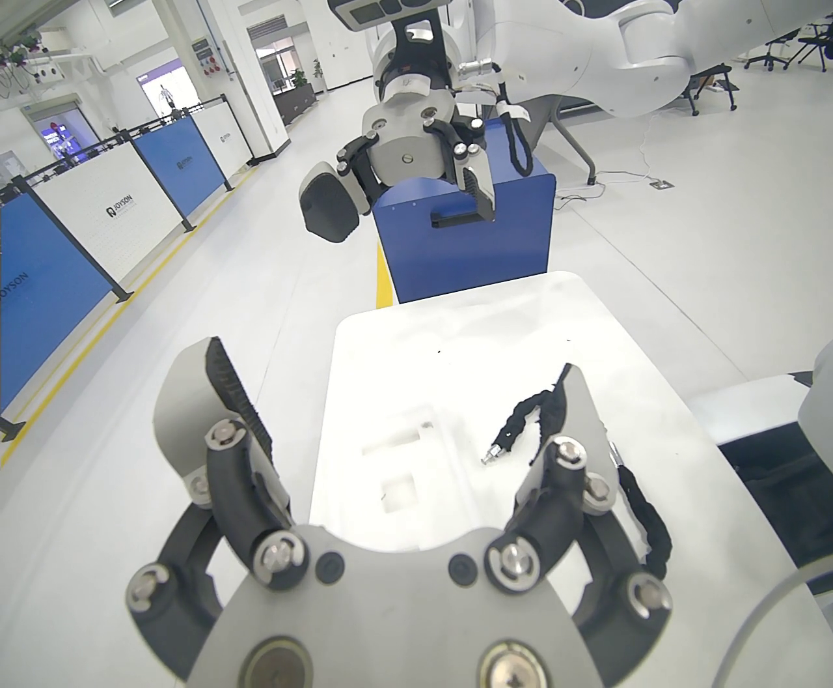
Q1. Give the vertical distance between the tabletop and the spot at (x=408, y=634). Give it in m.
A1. About 0.404 m.

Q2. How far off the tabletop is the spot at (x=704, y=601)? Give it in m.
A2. About 0.000 m.

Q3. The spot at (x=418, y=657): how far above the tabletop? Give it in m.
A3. About 0.404 m.

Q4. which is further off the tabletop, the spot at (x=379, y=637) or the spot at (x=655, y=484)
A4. The spot at (x=379, y=637).

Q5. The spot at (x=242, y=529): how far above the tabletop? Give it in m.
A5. About 0.406 m.

